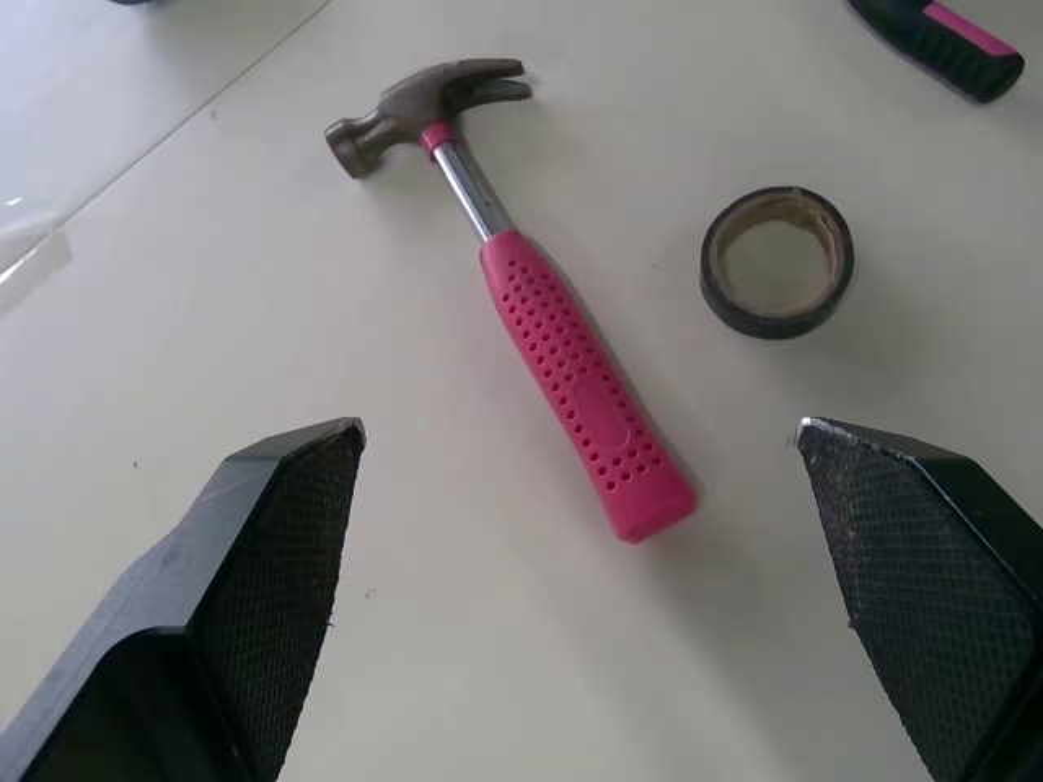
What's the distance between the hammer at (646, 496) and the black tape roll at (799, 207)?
94 millimeters
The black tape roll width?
40 millimeters
